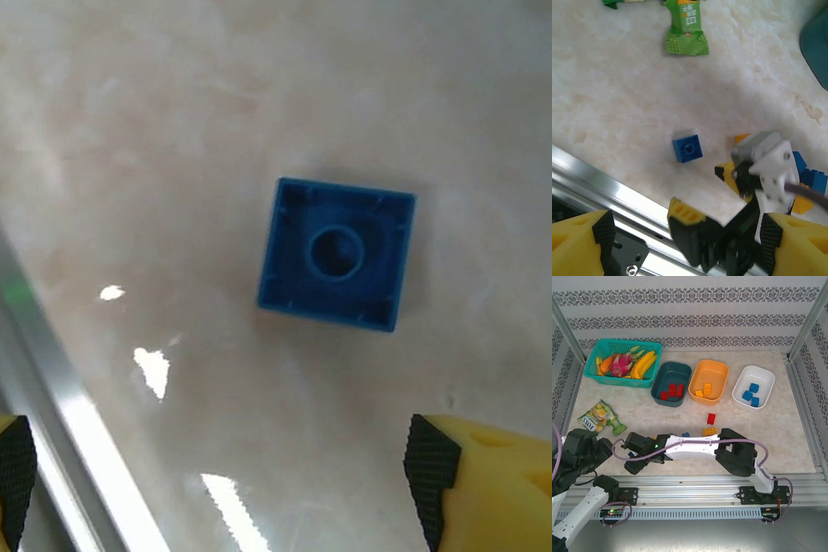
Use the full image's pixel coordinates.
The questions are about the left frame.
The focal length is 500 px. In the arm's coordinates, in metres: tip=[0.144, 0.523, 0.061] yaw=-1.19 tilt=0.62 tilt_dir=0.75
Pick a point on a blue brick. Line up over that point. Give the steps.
Blue brick: at (337, 253)
Spot straight below the gripper: (264, 398)
Offset right in the image: about 0.022 m
Offset up in the image: about 0.038 m
Image right, in the arm's axes = (cos(yaw), sin(yaw)) = (cos(-1.19), sin(-1.19)) = (0.372, -0.928)
Image up, in the arm's axes = (-sin(yaw), cos(yaw)) = (0.928, 0.372)
Move = offset right * image right + offset up * image up = 0.022 * (0.372, -0.928) + 0.038 * (0.928, 0.372) = (0.043, -0.006) m
Target = tip + move = (0.144, 0.523) + (0.043, -0.006) = (0.187, 0.517) m
Distance to move = sqrt(0.043^2 + (-0.006)^2) = 0.043 m
Lined up before the move (within 0.02 m)? 0.043 >= 0.02, so no
